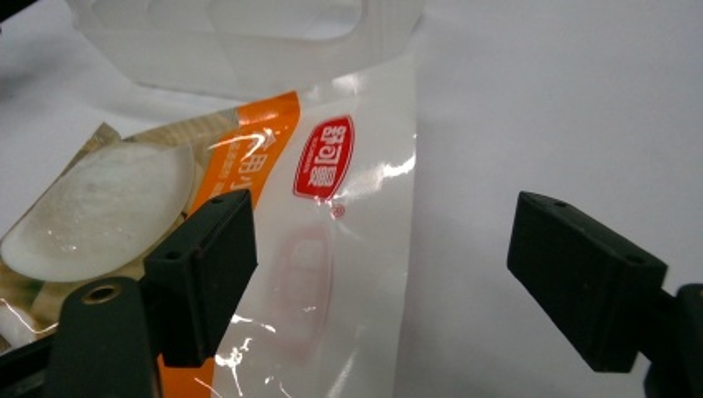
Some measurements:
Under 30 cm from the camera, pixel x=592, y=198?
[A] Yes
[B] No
[A] Yes
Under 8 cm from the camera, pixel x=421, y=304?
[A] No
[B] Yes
[A] No
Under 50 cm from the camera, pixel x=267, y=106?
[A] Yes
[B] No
[A] Yes
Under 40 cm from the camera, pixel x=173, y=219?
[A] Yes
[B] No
[A] Yes
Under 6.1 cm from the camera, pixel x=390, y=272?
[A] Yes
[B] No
[B] No
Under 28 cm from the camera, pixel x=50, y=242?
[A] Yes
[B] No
[A] Yes
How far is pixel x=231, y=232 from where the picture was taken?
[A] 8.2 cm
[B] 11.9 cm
[A] 8.2 cm
